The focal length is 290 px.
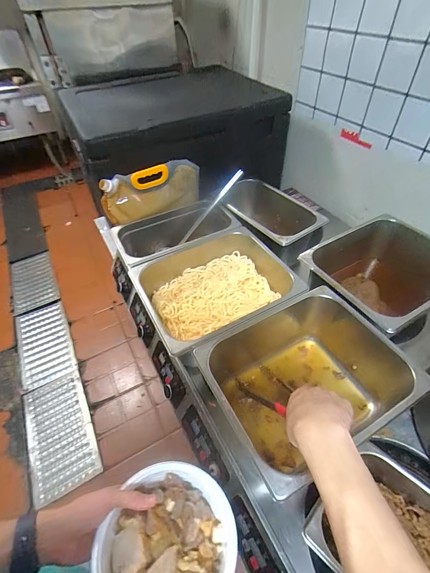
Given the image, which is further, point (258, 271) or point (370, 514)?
point (258, 271)

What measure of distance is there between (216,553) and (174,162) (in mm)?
814

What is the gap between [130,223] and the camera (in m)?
0.819

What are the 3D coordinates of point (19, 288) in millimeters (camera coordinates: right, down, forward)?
(-1510, 14, 2248)

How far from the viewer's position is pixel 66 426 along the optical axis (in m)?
1.477

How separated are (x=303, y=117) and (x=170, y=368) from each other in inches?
36.96

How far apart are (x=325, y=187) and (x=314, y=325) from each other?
65.7cm

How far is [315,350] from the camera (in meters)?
0.675

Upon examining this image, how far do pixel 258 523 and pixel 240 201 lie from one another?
0.858 meters

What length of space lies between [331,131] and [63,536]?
3.786ft

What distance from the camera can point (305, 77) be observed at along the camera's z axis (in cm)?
95.4

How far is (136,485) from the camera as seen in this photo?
408mm

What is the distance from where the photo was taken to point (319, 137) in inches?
39.42

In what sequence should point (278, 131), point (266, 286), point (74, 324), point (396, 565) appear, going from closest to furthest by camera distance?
point (396, 565), point (266, 286), point (278, 131), point (74, 324)

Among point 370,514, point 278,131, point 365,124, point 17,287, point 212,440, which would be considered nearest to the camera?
point 370,514

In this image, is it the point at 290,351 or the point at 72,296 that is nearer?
the point at 290,351

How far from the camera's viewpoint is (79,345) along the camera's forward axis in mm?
1805

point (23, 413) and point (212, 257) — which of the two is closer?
point (212, 257)

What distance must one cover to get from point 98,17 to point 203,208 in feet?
2.744

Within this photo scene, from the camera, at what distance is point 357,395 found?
60.2cm

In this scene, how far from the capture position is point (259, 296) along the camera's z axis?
2.361 ft

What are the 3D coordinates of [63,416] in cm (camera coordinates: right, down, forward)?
(-78.8, 67.4, 151.6)

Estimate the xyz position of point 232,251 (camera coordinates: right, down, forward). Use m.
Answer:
(0.047, -0.094, 0.777)
